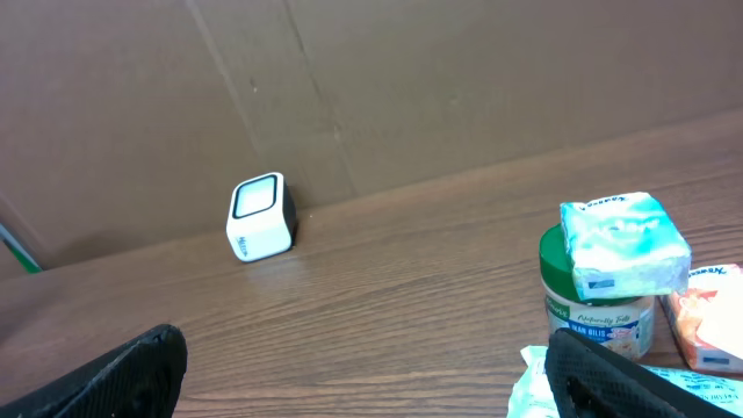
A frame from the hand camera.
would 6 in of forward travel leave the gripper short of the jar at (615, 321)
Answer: No.
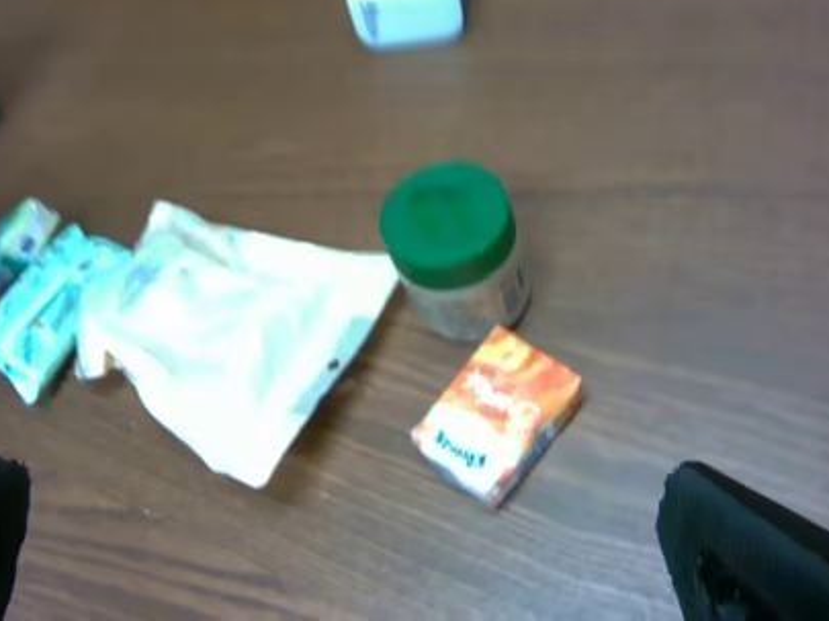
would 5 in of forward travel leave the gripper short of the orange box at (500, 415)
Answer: Yes.
